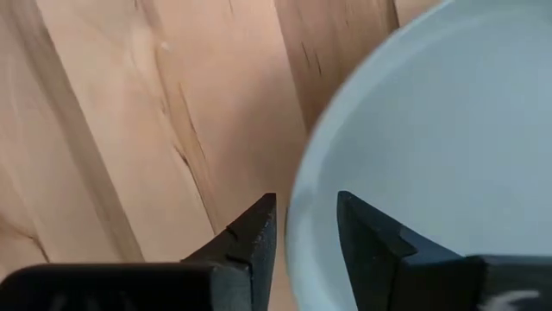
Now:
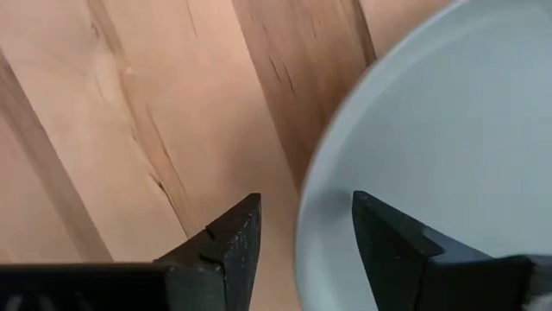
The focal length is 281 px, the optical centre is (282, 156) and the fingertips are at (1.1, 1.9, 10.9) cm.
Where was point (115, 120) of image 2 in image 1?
[146, 92]
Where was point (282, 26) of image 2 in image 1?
[317, 13]
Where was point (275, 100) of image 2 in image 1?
[303, 83]
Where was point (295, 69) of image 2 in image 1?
[325, 55]
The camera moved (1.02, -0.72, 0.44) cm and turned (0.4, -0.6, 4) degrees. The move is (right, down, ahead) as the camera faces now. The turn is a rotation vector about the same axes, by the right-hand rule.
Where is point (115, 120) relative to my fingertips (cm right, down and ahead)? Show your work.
Match in image 1: (146, 92)
Lens distortion: small
Without the rotation = (146, 92) rotated by (-0.4, 0.6, -4) degrees = (146, 104)
Shift in x = 146 - 115 = 31 px
Pixels from centre = 146 - 282 = -136 px
Depth = (focal length · move right - pixels from centre · move ahead) / shift = (281 · 1.02 - (-136) · 0.44) / 31 = (286.62 - (-59.84)) / 31 = 346.46 / 31 = 11.2 cm
Right of the camera = (x - centre x) · depth / focal length = (115 - 282) · 11.2 / 281 = -6.7 cm
Down from the camera = (y - centre y) · depth / focal length = (120 - 156) · 11.2 / 281 = -1.4 cm
From the fingertips = (right, down, depth) - fingertips = (-6.7, -1.4, 11.2) - (1.1, 1.9, 10.9) = (-7.8, -3.3, 0.3) cm
Between the fingers? no
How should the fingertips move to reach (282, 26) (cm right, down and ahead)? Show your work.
Match in image 1: (317, 13)
Lens distortion: small
Without the rotation = (317, 13) rotated by (-0.4, 0.6, -4) degrees = (310, 13)
Shift in x = 310 - 282 = 28 px
Pixels from centre = 310 - 282 = 28 px
Depth = (focal length · move right - pixels from centre · move ahead) / shift = (281 · 1.02 - 28 · 0.44) / 28 = (286.62 - 12.32) / 28 = 274.3 / 28 = 9.8 cm
Right of the camera = (x - centre x) · depth / focal length = (282 - 282) · 9.8 / 281 = 0.0 cm
Down from the camera = (y - centre y) · depth / focal length = (26 - 156) · 9.8 / 281 = -4.5 cm
From the fingertips = (right, down, depth) - fingertips = (0.0, -4.5, 9.8) - (1.1, 1.9, 10.9) = (-1.1, -6.4, -1.1) cm
Between the fingers? no
